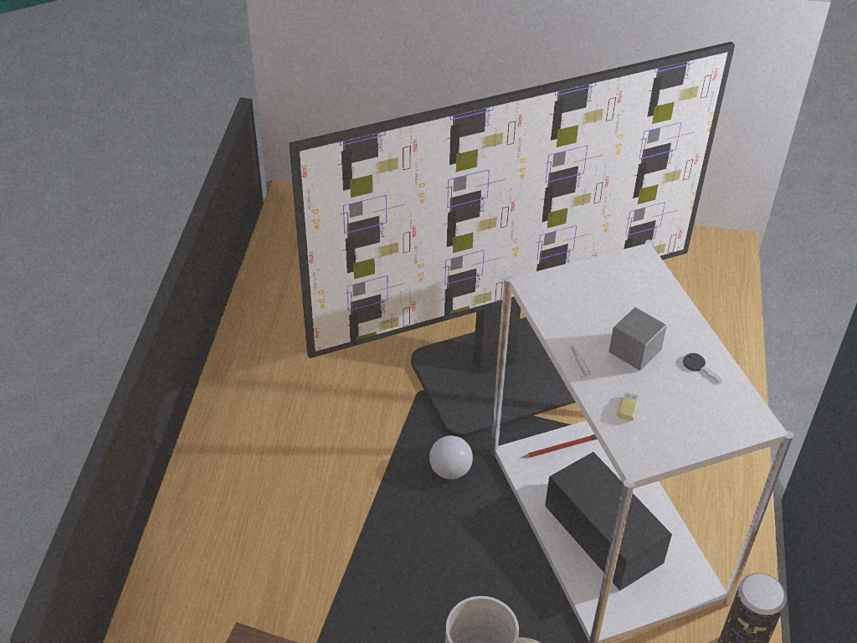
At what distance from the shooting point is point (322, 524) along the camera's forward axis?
1567mm

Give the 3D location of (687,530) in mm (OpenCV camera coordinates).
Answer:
(329, 265, 1553)

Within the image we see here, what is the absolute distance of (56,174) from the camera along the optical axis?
315.5 centimetres

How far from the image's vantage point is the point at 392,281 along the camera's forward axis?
1518 millimetres

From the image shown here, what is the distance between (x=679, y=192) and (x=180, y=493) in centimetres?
76.3

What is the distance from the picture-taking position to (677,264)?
6.263 ft

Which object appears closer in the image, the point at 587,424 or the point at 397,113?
the point at 587,424

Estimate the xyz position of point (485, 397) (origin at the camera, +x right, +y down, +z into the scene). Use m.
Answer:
(0.080, 0.105, 1.703)

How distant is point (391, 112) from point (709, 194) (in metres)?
0.52

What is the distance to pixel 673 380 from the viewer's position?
1307mm

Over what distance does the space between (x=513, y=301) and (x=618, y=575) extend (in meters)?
0.39

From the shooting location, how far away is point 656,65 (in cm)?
143.3

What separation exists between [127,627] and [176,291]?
45.3 cm

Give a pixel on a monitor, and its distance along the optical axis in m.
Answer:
[495,214], 1.505 m

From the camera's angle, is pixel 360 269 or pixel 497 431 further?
pixel 497 431

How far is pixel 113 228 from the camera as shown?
3.02 meters

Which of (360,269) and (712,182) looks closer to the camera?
(360,269)

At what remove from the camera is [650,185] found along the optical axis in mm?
1576

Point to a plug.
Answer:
(628, 407)
